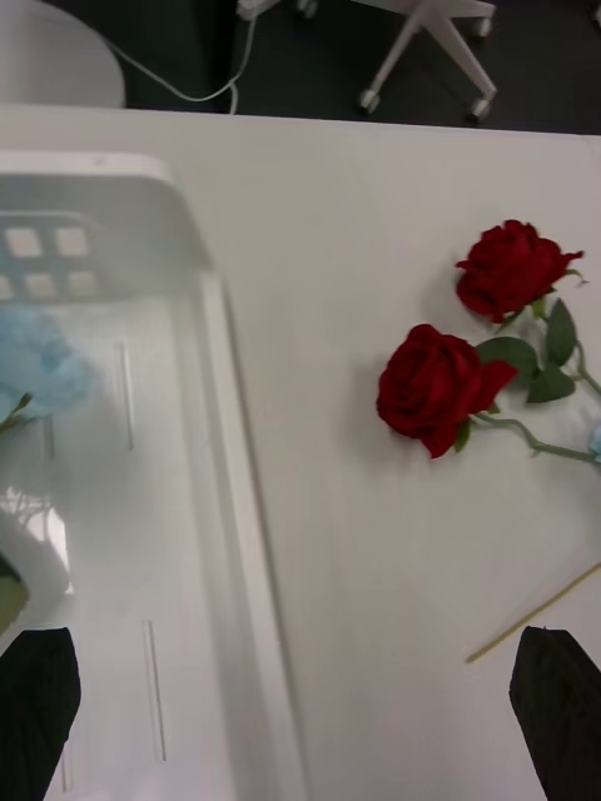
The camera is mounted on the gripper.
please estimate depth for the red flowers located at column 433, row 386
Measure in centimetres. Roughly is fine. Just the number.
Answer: 32
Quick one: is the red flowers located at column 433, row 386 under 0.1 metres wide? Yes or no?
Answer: Yes.
